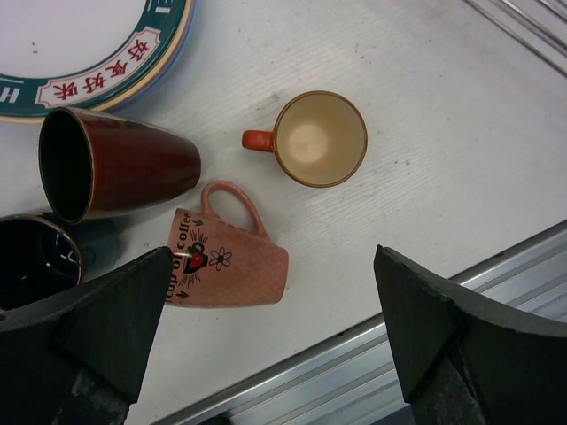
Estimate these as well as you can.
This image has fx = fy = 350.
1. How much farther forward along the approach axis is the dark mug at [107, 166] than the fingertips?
Around 6.1 cm forward.
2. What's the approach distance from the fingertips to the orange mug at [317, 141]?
Around 15.0 cm forward.
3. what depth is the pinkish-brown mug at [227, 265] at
I'd estimate 22.9 cm.
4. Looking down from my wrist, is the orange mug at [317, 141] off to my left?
no
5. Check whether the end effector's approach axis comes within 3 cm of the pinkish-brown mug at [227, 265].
no
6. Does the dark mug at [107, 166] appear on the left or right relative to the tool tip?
I'd say left.
